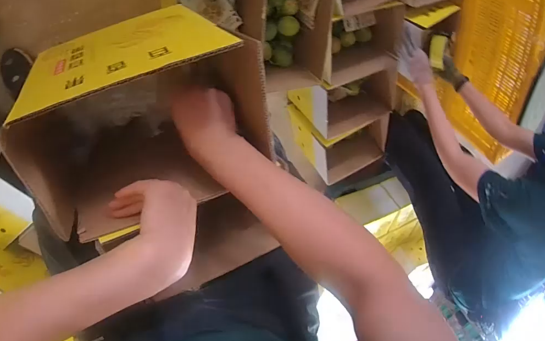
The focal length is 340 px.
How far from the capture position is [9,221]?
701 mm

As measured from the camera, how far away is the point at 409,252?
1.745 metres

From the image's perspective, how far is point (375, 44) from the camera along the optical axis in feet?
3.189

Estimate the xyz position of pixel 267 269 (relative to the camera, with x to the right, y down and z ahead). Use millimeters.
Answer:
(-2, 169, 563)

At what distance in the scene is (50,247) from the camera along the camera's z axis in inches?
18.33

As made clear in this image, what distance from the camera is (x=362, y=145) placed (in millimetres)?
1251

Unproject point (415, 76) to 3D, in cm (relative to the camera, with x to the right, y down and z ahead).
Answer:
(42.4, -24.5, 88.1)

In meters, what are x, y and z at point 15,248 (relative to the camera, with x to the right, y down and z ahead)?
(-0.769, 0.278, 0.805)

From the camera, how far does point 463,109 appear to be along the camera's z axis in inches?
43.79

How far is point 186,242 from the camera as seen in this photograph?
33.2 centimetres

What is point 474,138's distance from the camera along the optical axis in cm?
107.7

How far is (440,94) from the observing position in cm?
116.3
